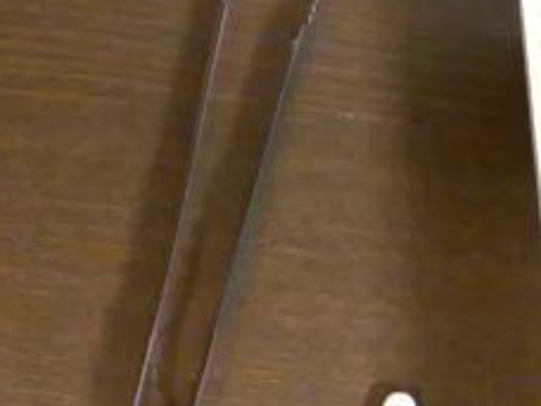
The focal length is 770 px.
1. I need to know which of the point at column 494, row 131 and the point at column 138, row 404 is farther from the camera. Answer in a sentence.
Looking at the point at column 494, row 131 and the point at column 138, row 404, the one further back is the point at column 494, row 131.
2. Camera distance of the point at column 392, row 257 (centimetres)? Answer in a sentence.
The depth of the point at column 392, row 257 is 31.0 cm.
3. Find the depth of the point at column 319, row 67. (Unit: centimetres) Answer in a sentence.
The point at column 319, row 67 has a depth from the camera of 33.3 cm.
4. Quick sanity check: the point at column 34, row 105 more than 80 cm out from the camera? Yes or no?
no
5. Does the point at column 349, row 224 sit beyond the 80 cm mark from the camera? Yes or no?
no
